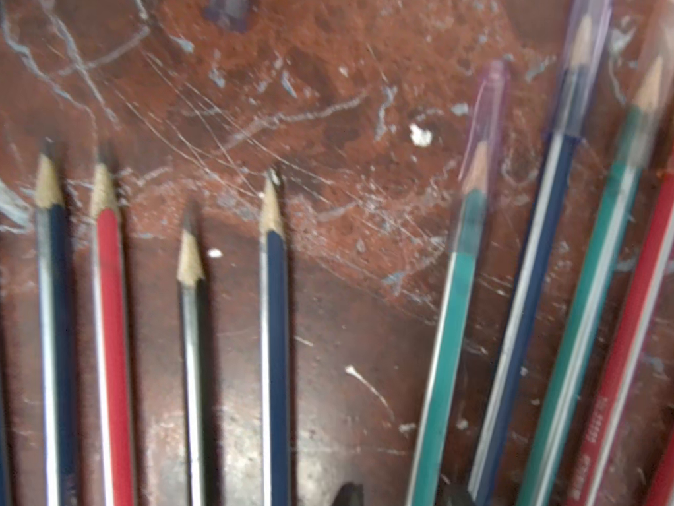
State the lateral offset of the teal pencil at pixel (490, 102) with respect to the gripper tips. My estimate is 0.9in right.
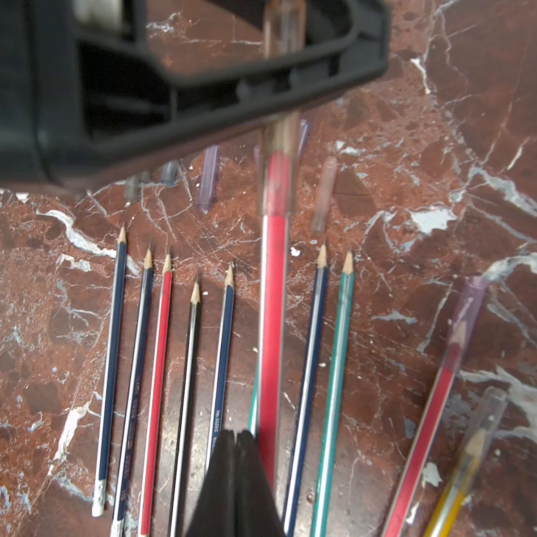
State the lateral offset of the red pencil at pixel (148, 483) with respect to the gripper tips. My estimate is 2.1in left.
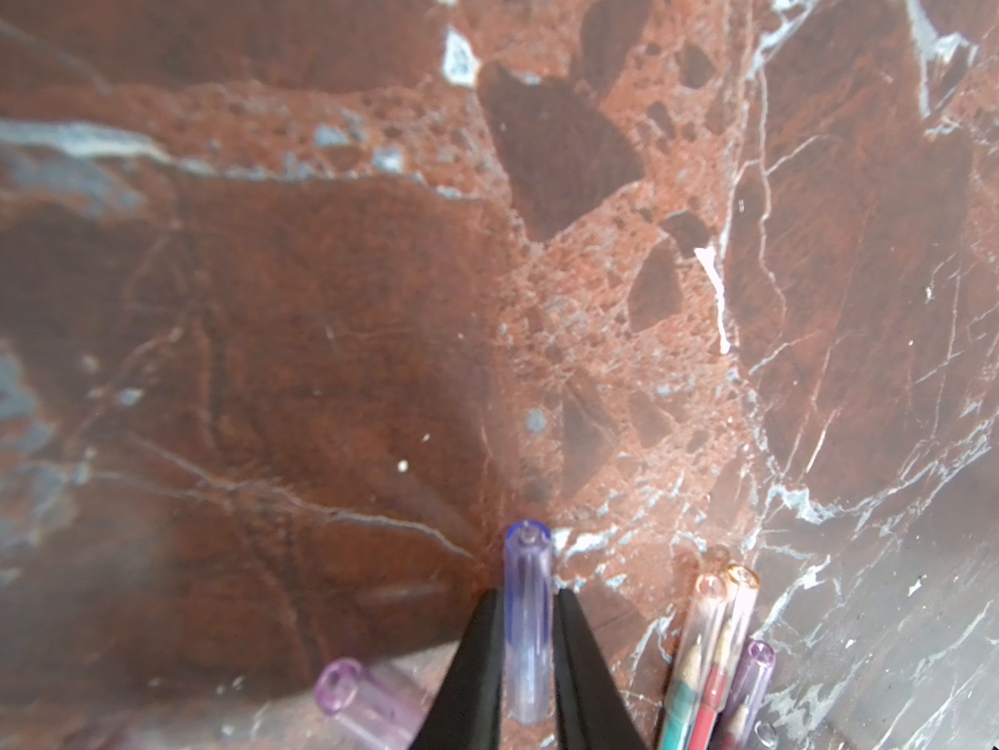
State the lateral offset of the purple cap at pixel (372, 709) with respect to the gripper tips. My estimate is 1.3in left.
